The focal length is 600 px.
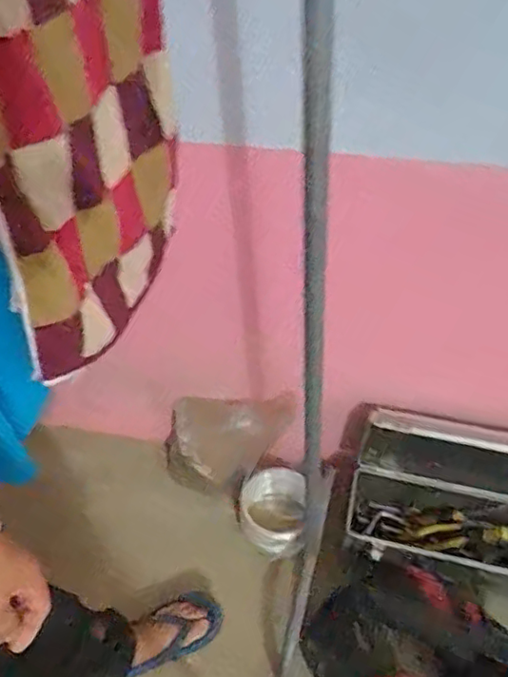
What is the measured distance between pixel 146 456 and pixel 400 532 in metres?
0.572

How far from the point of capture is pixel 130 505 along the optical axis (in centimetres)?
129.6

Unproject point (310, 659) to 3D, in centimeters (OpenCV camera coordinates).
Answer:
(10.7, 61.8, 111.5)

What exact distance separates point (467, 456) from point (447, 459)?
0.131ft

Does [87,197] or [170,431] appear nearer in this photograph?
[87,197]

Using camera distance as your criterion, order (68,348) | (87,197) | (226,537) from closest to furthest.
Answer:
1. (87,197)
2. (68,348)
3. (226,537)

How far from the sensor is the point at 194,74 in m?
0.785

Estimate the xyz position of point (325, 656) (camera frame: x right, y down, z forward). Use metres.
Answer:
(0.135, 0.609, 1.111)

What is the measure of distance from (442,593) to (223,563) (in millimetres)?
435

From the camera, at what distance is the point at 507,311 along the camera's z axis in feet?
3.375

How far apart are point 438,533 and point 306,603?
304 mm

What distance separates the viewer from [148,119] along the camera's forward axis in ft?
2.177

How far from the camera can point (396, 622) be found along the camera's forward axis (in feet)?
3.605

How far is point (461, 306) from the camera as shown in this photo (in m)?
1.029

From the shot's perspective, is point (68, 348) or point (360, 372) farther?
point (360, 372)

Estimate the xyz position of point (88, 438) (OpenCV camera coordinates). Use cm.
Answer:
(-38.2, 23.5, 134.7)

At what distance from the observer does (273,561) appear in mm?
1213

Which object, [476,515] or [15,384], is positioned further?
[476,515]

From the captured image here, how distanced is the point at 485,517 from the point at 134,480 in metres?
0.739

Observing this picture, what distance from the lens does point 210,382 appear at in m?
1.286

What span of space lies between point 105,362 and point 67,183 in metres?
0.800

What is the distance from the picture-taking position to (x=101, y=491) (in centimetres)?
130.6

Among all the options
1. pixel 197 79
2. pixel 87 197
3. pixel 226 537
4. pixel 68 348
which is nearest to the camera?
pixel 87 197
